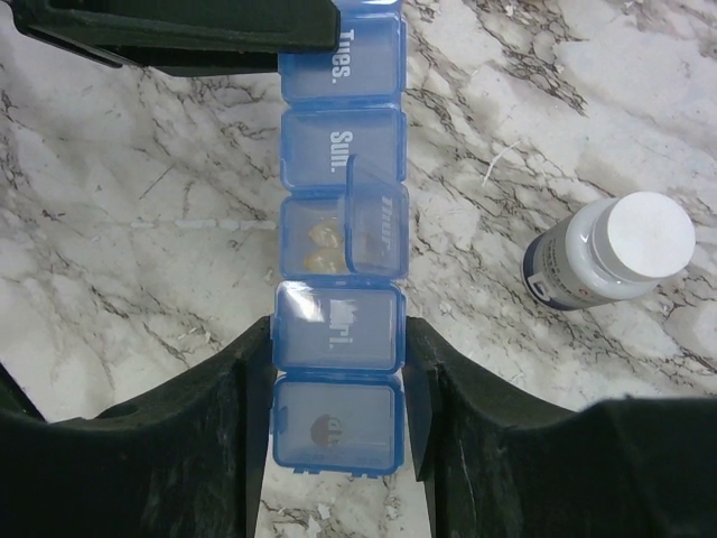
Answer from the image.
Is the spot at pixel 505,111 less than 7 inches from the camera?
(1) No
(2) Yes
(1)
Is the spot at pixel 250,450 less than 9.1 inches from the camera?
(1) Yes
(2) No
(1)
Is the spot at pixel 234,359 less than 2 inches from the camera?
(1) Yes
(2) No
(2)
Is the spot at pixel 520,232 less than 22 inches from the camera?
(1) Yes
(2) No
(1)
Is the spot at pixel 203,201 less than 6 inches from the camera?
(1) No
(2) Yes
(1)
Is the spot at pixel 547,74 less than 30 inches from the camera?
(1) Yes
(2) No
(1)
